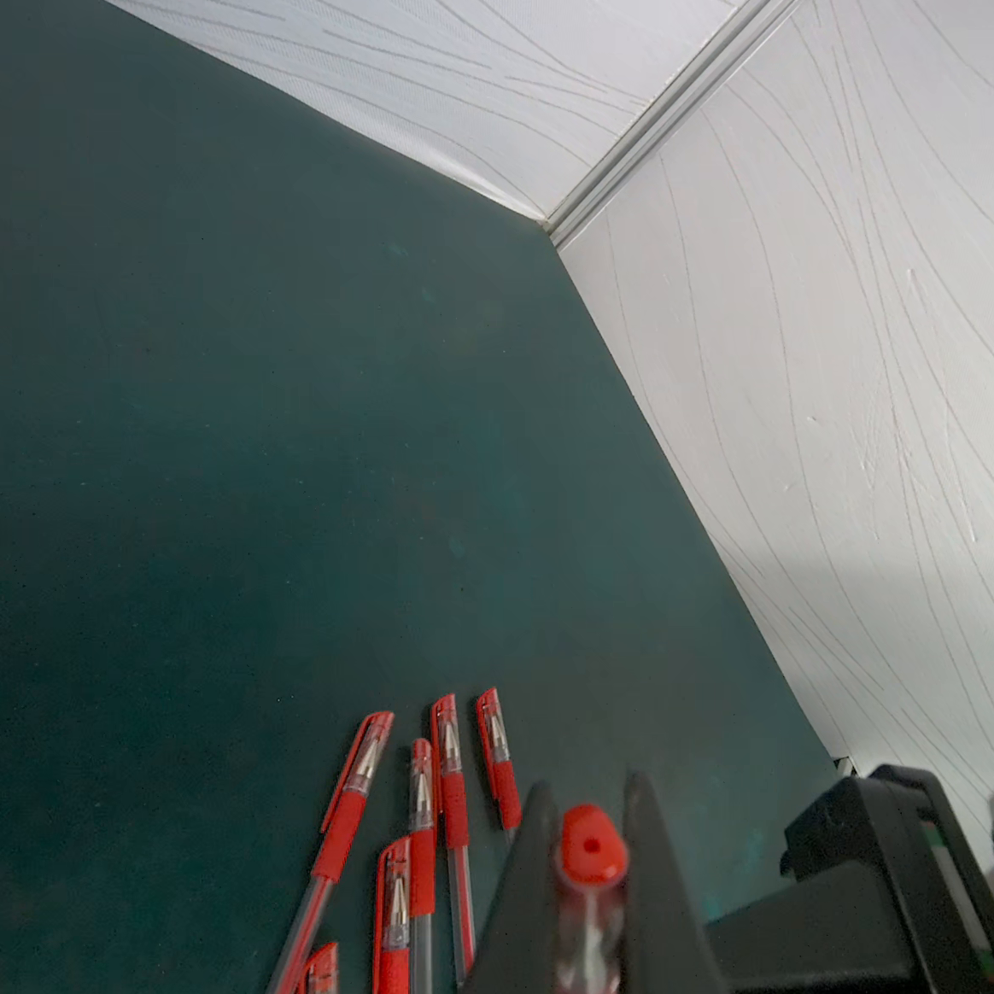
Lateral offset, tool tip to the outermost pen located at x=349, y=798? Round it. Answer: left 9 centimeters
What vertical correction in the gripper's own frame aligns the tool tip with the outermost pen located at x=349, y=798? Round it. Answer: down 12 centimeters
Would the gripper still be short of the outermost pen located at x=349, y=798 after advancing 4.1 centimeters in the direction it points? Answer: yes
